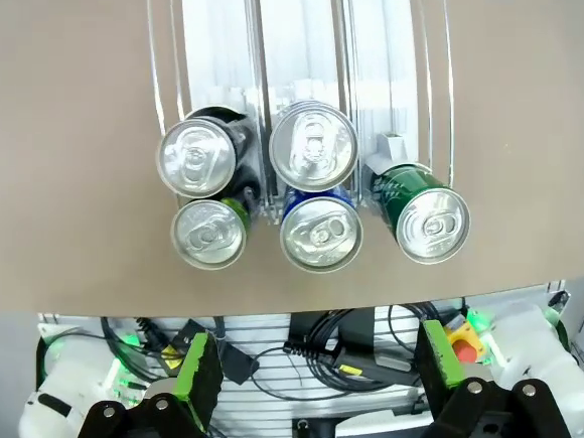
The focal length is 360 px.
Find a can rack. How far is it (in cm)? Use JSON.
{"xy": [235, 44], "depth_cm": 30.3}
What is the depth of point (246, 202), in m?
0.271
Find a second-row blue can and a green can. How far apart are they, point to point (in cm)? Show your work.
Second-row blue can: at (322, 231), depth ≈ 22.5 cm
Green can: at (427, 217), depth ≈ 22.0 cm
Gap across the image ≈ 6.7 cm
Depth gap = 22.5 - 22.0 = 0.5 cm
Total distance = sqrt(gap across the image^2 + depth gap^2) = sqrt(6.7^2 + 0.5^2) = 6.7 cm
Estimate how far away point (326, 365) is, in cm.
57.7
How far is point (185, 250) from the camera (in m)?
0.252
